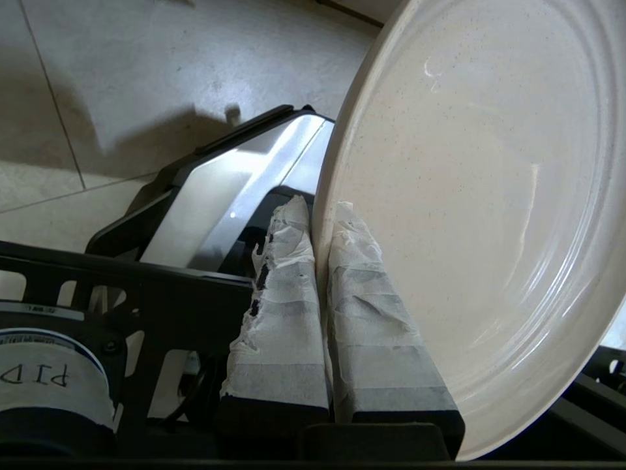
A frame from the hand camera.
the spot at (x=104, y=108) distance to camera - 59.1 centimetres
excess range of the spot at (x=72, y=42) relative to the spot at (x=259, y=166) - 7.7 centimetres
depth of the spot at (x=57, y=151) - 57.6 centimetres
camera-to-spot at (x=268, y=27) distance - 66.7 centimetres
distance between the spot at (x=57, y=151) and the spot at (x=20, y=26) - 16.2 centimetres
